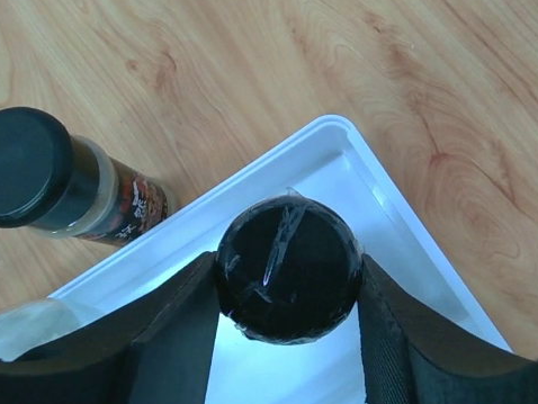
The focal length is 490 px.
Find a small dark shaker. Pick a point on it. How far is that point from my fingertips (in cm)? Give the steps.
Where the fingertips would meet: pixel (285, 264), depth ≈ 14.9 cm
Small dark shaker: pixel (288, 289), depth ≈ 12.8 cm
Ahead = object depth - fingertip depth = 12.8 - 14.9 = -2.1 cm
Right of the fingertips ≈ 0.2 cm
Down from the fingertips ≈ 0.4 cm
Straight-line distance = √(ahead² + right² + down²) = √((-2.1)² + 0.2² + 0.4²) = 2.1 cm
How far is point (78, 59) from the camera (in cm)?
28.2
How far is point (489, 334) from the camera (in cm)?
18.9
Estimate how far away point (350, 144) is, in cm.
21.4
